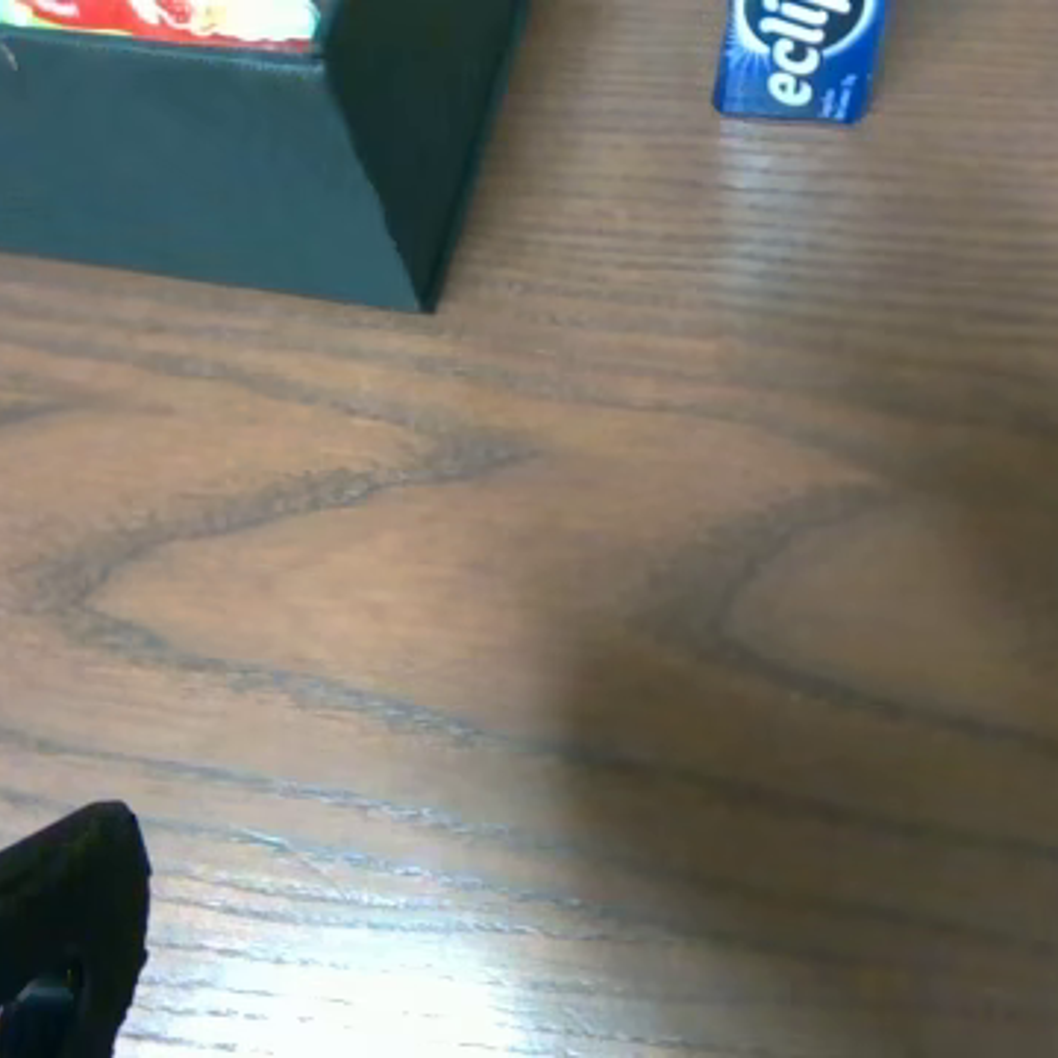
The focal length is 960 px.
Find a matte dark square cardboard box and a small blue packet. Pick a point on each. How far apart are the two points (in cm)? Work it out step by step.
Matte dark square cardboard box: pixel (174, 160), depth: about 19.1 cm
Small blue packet: pixel (774, 72), depth: about 23.0 cm
Gap across the image: about 13.3 cm
Depth gap = 23.0 - 19.1 = 3.9 cm
Total distance = sqrt(gap across the image^2 + depth gap^2) = sqrt(13.3^2 + 3.9^2) = 13.9 cm
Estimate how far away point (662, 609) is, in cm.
20.2
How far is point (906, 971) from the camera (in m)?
0.176
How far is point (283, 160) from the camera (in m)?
0.184
